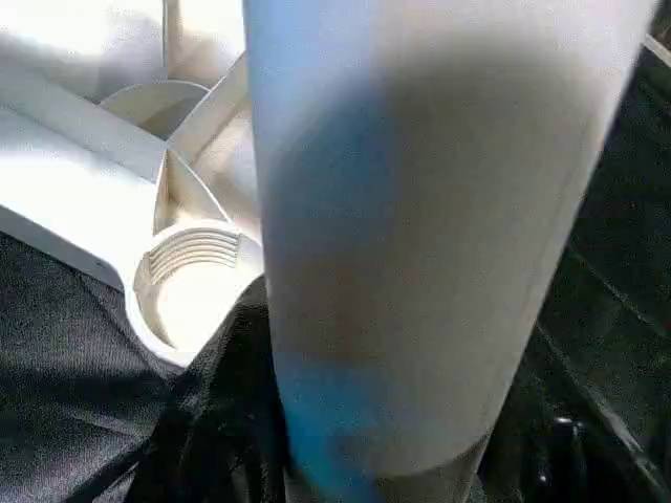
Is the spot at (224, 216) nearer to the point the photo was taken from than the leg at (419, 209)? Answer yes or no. No.
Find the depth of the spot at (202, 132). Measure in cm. Approx. 19.3cm.
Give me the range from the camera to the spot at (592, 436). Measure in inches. Approx. 2.3in.
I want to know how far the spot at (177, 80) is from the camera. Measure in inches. Approx. 8.4in.
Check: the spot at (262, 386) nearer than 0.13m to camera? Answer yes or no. Yes.
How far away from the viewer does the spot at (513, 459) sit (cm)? Approx. 6.6cm.
